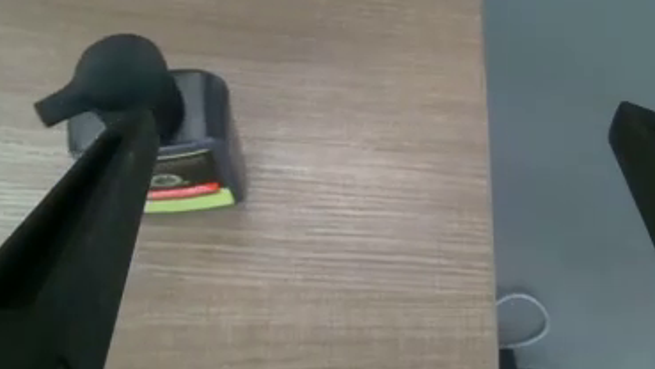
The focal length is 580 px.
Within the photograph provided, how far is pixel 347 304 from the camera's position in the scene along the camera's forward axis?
1.070 feet

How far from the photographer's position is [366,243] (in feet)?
1.101

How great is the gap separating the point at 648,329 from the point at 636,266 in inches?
4.43

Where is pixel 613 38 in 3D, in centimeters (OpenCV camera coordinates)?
(60.4, -31.1, 120.1)

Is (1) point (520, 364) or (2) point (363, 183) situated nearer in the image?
(2) point (363, 183)

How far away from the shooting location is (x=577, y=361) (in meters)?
1.027

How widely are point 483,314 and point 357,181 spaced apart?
0.344ft

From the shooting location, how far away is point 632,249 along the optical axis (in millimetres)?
1096

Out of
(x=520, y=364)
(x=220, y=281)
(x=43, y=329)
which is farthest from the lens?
(x=520, y=364)

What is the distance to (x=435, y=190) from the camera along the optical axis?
1.141 feet

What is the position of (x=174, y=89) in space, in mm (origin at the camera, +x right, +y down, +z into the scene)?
(-59, -37, 223)

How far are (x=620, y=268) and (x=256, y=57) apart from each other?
0.963 metres

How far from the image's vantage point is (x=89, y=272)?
88 millimetres

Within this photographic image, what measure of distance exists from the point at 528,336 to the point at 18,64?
0.936 metres

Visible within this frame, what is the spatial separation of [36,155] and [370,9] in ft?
0.727

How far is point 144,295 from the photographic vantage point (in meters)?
0.318

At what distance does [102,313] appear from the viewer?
9.3 cm

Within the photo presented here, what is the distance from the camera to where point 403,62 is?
0.366m

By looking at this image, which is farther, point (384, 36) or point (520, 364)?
point (520, 364)

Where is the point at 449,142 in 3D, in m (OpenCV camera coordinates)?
(0.075, -0.026, 0.356)

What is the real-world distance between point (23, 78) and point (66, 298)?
1.025 feet

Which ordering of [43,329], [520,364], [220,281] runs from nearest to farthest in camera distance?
[43,329] < [220,281] < [520,364]
